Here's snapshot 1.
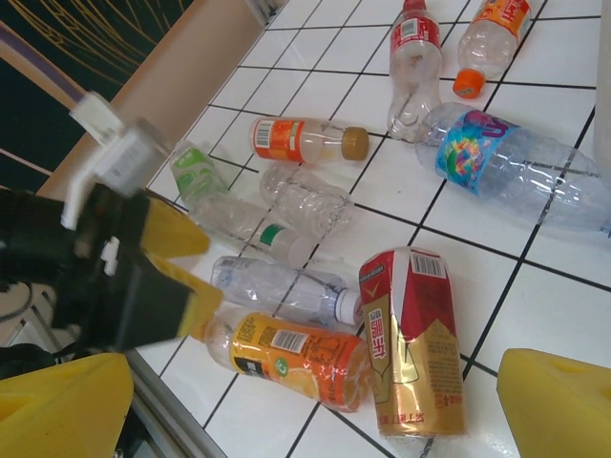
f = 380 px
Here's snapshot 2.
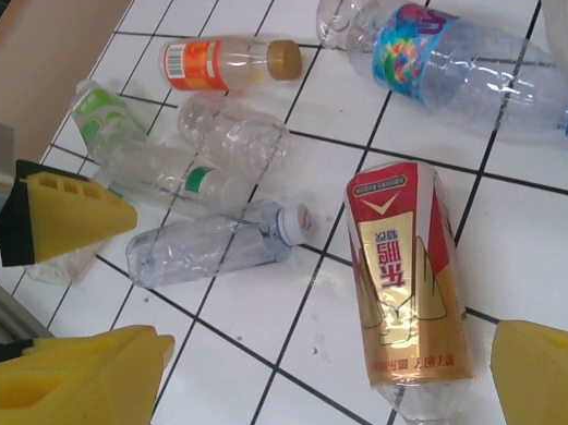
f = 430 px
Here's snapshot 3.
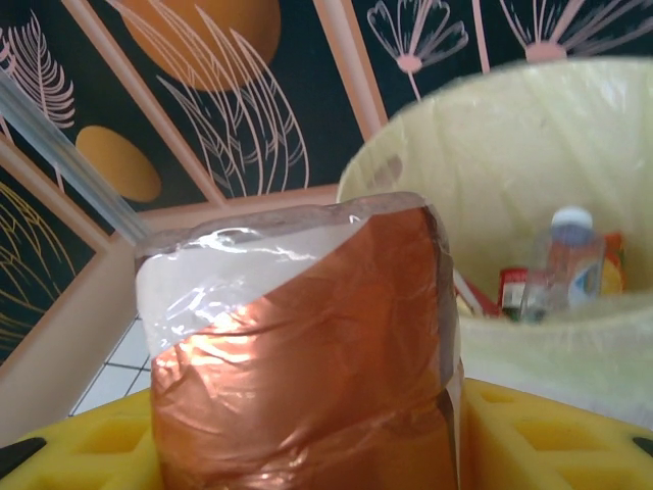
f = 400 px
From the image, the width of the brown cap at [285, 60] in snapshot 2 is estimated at 35 mm.
